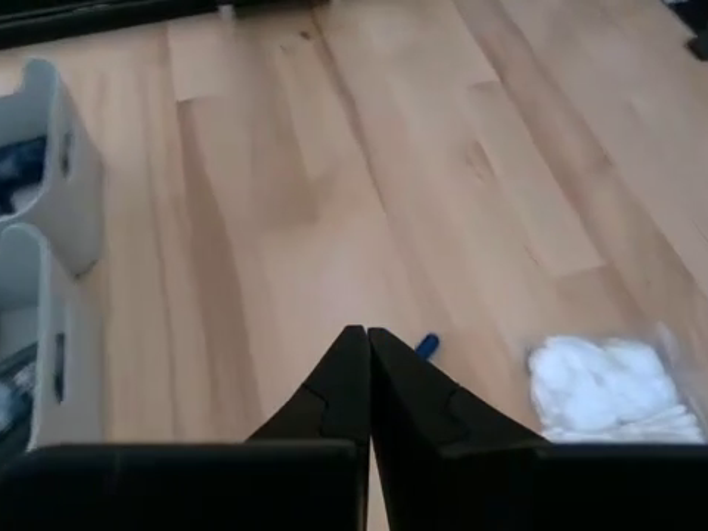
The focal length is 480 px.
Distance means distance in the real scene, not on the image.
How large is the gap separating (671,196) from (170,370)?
0.374 metres

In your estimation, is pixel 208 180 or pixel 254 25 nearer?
pixel 208 180

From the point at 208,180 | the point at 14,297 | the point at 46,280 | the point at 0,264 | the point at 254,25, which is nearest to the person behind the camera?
the point at 46,280

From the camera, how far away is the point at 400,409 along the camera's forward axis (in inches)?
2.79

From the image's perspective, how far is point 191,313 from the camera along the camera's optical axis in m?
0.308

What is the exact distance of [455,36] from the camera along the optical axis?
451mm

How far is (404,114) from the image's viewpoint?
1.311 feet

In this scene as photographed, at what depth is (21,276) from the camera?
0.889ft

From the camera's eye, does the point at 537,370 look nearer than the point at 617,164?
Yes

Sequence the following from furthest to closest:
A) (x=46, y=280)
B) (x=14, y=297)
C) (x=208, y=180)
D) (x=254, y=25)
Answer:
(x=254, y=25) > (x=208, y=180) > (x=14, y=297) > (x=46, y=280)

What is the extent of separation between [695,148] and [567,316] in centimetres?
19.5

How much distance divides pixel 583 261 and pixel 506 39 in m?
0.237

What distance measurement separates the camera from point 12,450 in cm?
23.8

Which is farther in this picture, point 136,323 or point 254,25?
point 254,25

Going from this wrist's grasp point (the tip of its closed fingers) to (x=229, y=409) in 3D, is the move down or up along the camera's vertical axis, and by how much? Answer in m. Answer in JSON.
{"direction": "down", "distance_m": 0.065}

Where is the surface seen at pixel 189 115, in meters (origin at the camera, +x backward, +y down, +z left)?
(-0.396, -0.126, 0.139)

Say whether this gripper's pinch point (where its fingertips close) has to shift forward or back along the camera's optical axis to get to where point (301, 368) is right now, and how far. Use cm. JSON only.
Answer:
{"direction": "forward", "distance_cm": 18.2}

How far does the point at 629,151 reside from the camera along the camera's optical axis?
0.385m

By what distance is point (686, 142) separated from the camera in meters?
0.392

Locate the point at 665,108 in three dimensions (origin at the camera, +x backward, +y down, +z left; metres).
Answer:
(-0.410, -0.130, -0.257)

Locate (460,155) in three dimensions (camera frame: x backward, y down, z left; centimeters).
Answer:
(-37.9, -8.6, -8.2)

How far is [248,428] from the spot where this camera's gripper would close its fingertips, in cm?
19.1

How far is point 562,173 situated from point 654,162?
2.87 inches

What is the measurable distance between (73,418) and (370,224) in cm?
21.9

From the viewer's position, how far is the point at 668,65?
436mm

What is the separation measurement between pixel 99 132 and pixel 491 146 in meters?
0.320

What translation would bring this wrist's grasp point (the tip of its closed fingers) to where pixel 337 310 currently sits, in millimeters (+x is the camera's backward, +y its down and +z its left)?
(-202, 9, 15)
